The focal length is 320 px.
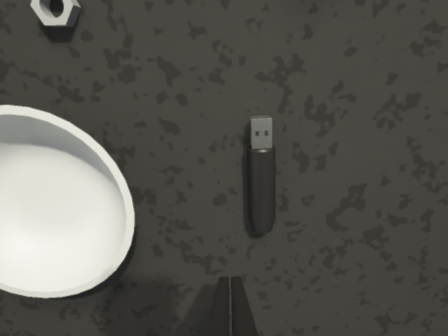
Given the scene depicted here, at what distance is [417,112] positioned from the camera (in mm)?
130

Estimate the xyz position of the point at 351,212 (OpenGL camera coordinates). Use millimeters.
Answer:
(58, -20, -145)

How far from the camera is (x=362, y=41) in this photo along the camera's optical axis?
12.1cm

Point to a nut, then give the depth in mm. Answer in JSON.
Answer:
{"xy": [48, 17], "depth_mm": 112}

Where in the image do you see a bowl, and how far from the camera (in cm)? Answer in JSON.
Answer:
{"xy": [58, 206], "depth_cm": 13.9}

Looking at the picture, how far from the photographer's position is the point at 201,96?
12.8 centimetres

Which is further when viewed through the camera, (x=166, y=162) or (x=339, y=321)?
(x=339, y=321)

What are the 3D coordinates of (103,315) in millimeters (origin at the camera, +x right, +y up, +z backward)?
(-61, -75, -163)

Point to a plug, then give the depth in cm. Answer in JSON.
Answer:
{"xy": [260, 175], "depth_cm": 12.7}

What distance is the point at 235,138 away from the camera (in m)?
0.134

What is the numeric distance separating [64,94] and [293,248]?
120mm

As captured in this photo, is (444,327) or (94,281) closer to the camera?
(94,281)

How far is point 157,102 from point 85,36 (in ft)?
0.115

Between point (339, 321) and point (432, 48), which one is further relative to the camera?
point (339, 321)

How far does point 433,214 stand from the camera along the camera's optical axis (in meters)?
0.145

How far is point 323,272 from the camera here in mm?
155

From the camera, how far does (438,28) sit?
120 mm

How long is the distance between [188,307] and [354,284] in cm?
8.4

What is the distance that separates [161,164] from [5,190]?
0.067 m

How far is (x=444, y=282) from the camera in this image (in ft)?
0.517
